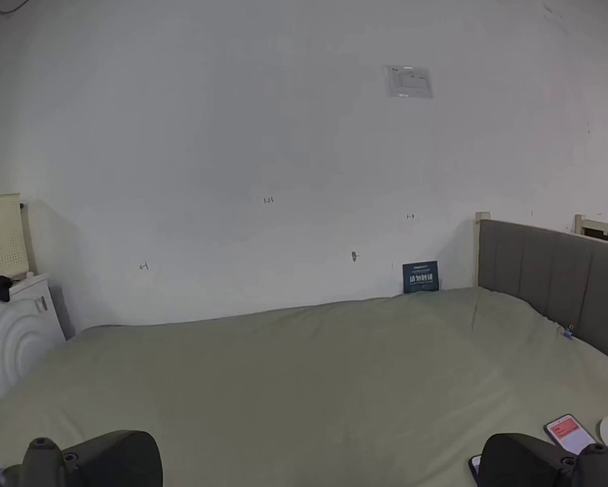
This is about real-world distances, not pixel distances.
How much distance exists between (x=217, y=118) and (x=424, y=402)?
1.28 meters

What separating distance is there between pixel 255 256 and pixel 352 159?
585 millimetres

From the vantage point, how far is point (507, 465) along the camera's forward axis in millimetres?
50

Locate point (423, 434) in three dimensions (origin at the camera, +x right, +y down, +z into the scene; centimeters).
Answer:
(21.8, 34.1, 40.4)

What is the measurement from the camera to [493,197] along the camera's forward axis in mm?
1207

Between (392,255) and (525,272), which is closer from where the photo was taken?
(525,272)

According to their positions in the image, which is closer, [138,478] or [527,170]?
[138,478]

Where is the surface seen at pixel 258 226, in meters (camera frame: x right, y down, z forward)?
(-0.195, -0.076, 1.220)

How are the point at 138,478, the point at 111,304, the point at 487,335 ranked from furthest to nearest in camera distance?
the point at 111,304 > the point at 487,335 > the point at 138,478

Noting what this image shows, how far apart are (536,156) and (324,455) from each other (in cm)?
168.8

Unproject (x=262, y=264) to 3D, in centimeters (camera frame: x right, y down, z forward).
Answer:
(-18.2, 8.9, 123.8)

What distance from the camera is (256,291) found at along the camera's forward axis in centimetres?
124.8

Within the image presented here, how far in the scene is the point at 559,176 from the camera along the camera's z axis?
1184 millimetres

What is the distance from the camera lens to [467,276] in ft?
4.11

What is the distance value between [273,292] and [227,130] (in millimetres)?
741

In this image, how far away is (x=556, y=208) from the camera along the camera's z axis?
121.0cm

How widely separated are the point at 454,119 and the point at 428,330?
99.5 centimetres

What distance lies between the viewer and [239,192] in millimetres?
1204

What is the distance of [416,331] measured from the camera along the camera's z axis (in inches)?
31.74

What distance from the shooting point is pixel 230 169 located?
119.3 centimetres

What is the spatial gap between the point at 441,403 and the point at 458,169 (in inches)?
42.72

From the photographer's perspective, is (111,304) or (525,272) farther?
(111,304)

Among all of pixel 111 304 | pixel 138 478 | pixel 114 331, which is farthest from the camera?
pixel 111 304
